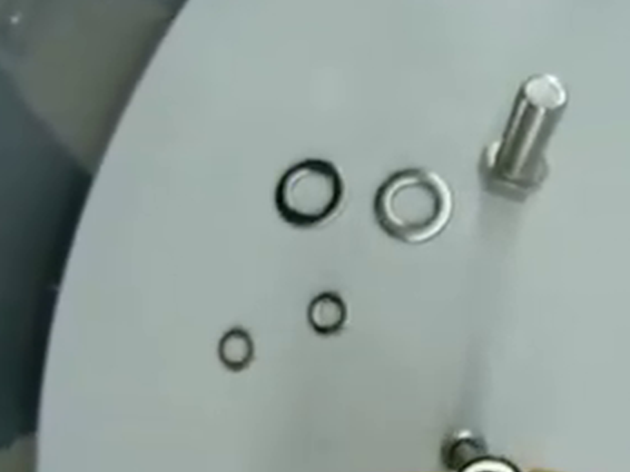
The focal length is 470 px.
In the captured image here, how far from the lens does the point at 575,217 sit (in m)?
0.20

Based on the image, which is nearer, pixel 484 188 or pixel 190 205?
pixel 484 188

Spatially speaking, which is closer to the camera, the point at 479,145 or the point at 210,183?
the point at 479,145

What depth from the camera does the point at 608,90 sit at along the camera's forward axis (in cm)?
21.7

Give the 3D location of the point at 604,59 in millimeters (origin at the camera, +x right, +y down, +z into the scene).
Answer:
(160, -109, 225)

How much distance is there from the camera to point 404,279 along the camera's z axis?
20.5 centimetres

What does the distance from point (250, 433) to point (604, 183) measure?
0.678 feet

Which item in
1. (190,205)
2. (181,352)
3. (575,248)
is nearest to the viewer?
(575,248)

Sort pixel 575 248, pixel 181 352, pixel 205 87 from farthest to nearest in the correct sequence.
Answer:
pixel 205 87, pixel 181 352, pixel 575 248

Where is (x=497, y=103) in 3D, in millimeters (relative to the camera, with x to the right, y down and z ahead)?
(91, -71, 226)

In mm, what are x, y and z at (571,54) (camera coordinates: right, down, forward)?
(139, -109, 229)

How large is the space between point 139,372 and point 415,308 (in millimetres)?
140

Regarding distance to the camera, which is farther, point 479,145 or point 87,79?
point 87,79

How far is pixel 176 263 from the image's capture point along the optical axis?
23.2 centimetres

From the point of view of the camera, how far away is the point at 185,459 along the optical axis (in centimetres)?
20.0

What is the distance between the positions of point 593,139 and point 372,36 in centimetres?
13.7

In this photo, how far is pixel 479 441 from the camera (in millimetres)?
175

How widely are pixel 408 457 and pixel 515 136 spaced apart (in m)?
0.14

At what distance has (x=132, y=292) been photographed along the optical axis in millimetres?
233

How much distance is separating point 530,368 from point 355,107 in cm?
15.5

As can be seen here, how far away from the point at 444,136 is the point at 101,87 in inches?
9.25

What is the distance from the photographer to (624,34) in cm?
22.9

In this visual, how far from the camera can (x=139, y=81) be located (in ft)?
0.98
